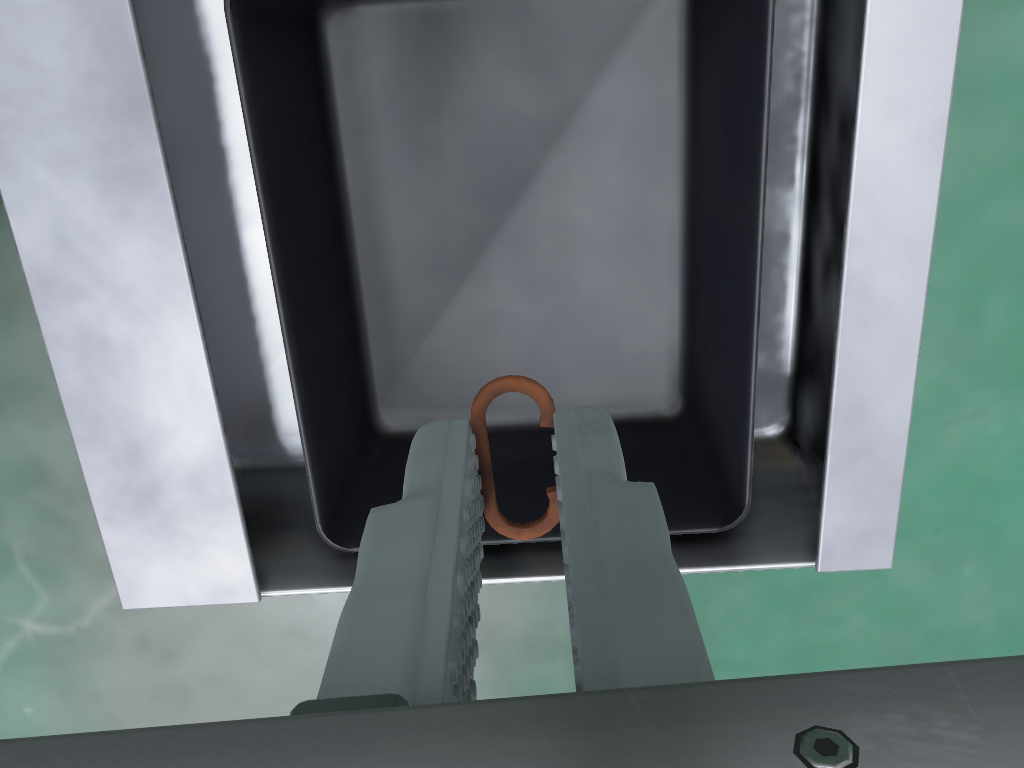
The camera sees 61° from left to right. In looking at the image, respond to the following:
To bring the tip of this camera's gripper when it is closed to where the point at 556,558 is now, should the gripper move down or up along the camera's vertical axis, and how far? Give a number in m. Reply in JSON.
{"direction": "down", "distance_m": 0.067}

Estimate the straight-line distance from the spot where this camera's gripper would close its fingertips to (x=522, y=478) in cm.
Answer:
28.9

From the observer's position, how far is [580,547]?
0.118m

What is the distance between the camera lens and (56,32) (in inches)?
11.89

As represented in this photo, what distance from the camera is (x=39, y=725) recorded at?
0.652m

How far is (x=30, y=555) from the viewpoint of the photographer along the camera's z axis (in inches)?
23.34

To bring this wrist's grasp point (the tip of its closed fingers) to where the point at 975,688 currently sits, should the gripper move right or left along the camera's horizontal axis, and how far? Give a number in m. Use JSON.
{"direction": "right", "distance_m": 0.036}

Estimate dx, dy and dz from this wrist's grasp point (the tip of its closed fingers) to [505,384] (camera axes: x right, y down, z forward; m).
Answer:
(-0.002, -0.014, -0.008)

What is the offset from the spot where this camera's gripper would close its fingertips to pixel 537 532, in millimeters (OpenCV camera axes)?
(4, 14, 4)

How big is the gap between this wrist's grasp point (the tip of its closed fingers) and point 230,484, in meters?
0.243

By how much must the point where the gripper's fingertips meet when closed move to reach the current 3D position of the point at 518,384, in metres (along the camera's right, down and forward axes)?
(0.000, -0.014, -0.008)

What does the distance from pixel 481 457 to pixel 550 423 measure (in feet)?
0.047

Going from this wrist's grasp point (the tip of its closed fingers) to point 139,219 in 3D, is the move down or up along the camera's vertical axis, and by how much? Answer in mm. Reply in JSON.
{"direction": "up", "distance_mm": 76}

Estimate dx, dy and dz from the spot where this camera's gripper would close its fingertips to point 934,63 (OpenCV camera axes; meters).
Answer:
(0.147, -0.126, 0.143)

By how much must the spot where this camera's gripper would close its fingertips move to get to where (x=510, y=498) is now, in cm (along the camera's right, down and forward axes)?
(-0.2, 4.3, 27.2)

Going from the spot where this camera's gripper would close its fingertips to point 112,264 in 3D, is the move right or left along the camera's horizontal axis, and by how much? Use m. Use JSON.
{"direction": "left", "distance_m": 0.153}

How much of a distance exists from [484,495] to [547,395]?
2.3 cm

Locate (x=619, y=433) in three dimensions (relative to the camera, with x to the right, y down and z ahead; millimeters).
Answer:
(59, 27, 484)

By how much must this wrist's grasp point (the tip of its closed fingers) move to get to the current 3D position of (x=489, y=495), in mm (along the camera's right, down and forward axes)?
(-5, 7, 1)

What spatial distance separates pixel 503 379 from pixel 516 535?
3.2 centimetres
